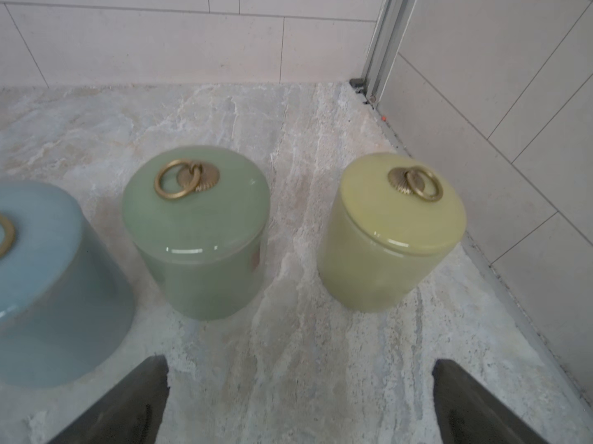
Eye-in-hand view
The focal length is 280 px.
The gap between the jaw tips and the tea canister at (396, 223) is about 93 mm.
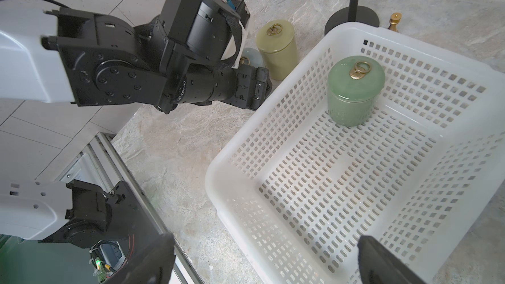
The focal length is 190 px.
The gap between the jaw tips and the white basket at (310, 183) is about 262 mm.
